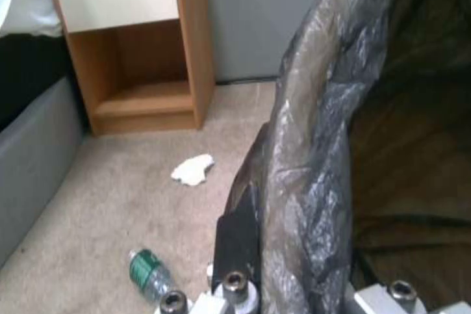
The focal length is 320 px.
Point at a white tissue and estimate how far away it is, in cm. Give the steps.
Position in the image: (190, 171)
Edge pixels: (177, 180), (213, 160)
Apparent size = sqrt((213 - 177)^2 + (180 - 160)^2) = 41 px
True size: about 11.4 cm
Distance = focal length * true size / apparent size = 320 * 11.4 / 41 = 89.0 cm
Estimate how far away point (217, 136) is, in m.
1.05
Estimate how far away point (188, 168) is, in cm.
91.6
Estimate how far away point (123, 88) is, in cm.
125.6
